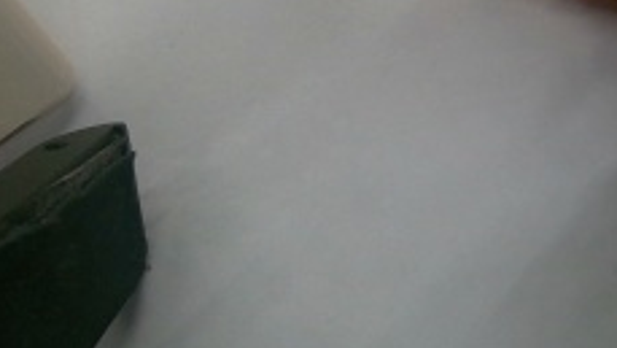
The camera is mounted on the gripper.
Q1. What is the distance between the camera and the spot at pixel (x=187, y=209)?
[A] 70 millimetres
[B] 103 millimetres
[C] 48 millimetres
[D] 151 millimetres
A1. [B] 103 millimetres

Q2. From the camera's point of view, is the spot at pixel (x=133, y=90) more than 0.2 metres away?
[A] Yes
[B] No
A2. [B] No

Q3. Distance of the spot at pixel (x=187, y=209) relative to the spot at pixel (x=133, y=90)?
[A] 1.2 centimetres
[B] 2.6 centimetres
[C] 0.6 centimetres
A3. [B] 2.6 centimetres

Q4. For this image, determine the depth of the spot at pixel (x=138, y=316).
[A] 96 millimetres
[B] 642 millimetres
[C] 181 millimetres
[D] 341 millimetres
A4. [A] 96 millimetres

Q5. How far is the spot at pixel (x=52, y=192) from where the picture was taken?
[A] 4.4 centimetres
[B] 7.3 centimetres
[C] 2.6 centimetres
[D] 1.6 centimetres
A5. [B] 7.3 centimetres

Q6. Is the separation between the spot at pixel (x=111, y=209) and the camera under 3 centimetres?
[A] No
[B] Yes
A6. [A] No

